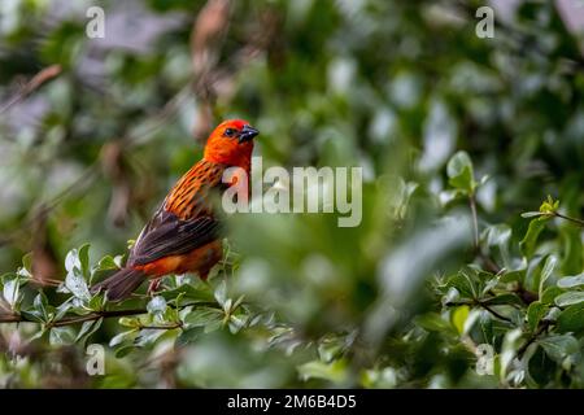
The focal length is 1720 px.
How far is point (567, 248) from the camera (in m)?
1.17
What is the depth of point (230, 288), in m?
0.93
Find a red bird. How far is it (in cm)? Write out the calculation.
Position in the image: (186, 217)
Endpoints: (117, 300), (249, 126)
Size in the image = sqrt((249 - 117)^2 + (300 - 126)^2) = 218 px
Actual size ≈ 12.0 cm
Depth = focal length * actual size / size in the image = 1720 * 12.0 / 218 = 94.7 cm
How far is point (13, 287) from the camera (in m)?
0.94
